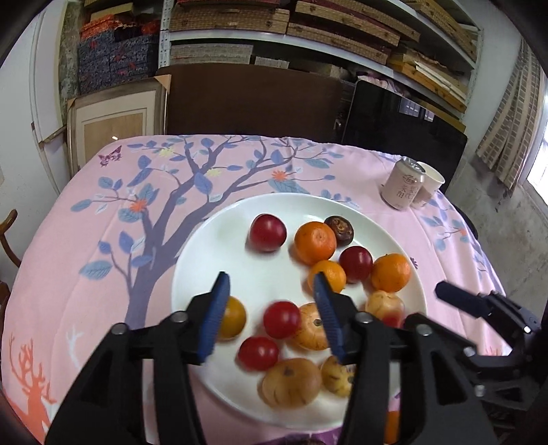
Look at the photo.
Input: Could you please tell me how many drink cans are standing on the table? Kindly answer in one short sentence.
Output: There is one drink can on the table.
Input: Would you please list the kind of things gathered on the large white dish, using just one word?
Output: Fruit
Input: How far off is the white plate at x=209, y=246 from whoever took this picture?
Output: 20.2 centimeters
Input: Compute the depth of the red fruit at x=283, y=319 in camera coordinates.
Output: 14.0 centimeters
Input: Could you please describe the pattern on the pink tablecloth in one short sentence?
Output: It has a pattern of tree branches with blue leaves.
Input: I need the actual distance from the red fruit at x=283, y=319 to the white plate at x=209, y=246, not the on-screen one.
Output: 10.4 centimeters
